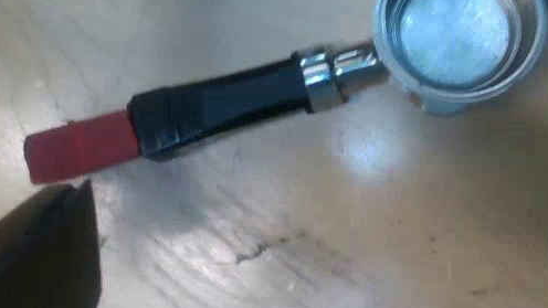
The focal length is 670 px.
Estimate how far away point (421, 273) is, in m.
0.271
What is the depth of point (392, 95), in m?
0.279
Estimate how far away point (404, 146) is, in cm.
27.6
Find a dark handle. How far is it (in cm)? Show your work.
Location: (171, 116)
Edge pixels: (135, 131), (304, 84)
Span in the image = √((304 − 135)² + (131 − 84)²) = 175 px
Real span ≈ 6.9 cm
Depth = focal length × real span / span in the image = 670 × 6.9 / 175 = 26.4 cm
